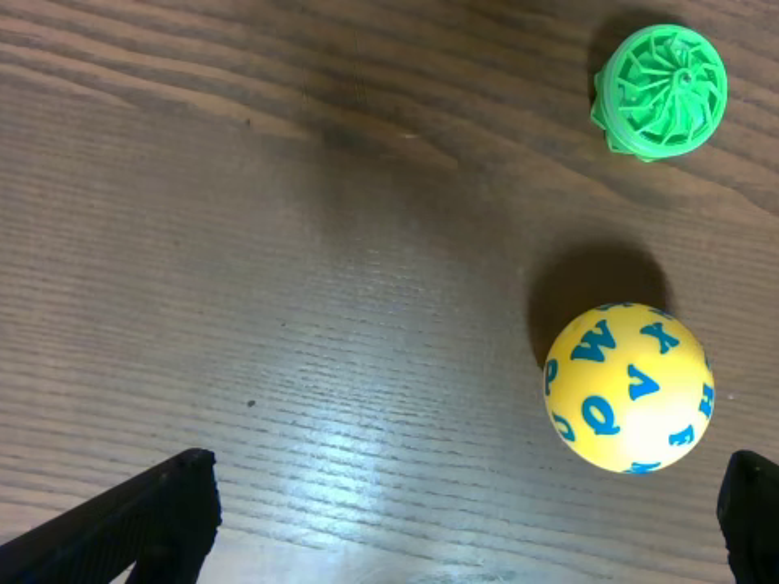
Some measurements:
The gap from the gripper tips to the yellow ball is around 104 millimeters.
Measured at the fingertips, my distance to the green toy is 179 millimeters.
